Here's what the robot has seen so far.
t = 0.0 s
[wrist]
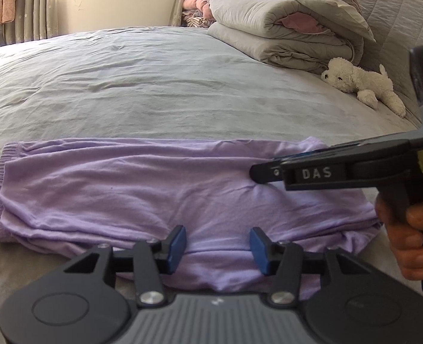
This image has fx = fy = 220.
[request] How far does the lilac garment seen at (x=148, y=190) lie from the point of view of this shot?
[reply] Estimated at 6.8 inches.
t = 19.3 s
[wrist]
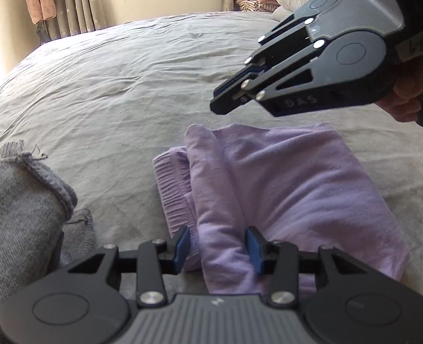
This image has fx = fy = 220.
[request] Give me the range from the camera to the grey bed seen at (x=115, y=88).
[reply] The depth is 14.4 inches.
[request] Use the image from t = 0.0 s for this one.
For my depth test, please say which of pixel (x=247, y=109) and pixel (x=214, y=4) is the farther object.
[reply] Pixel (x=214, y=4) is further.
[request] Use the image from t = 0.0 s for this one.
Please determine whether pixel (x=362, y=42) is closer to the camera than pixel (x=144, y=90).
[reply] no
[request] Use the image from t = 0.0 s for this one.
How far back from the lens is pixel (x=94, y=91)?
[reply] Estimated at 12.9 inches.
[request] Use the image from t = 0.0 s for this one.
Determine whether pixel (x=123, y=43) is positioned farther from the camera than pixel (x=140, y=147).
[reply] yes
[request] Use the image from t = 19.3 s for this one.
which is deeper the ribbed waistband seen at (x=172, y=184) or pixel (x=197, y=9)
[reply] It would be pixel (x=197, y=9).
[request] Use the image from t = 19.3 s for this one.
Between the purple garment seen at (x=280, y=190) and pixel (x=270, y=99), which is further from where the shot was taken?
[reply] The more distant is the purple garment seen at (x=280, y=190).
